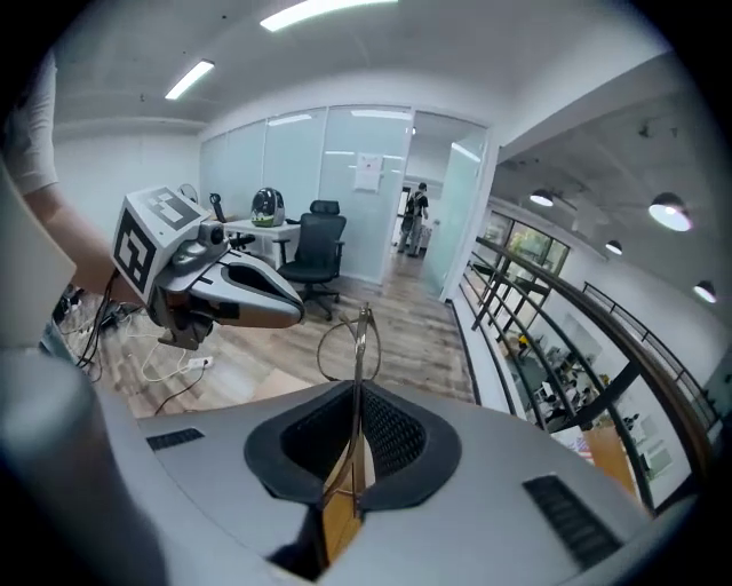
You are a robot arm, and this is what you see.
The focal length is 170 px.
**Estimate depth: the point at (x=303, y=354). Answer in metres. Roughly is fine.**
About 1.3 m.

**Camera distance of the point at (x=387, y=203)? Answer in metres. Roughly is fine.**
It's about 2.0 m away.

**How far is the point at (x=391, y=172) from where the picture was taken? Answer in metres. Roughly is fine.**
Maybe 1.8 m.

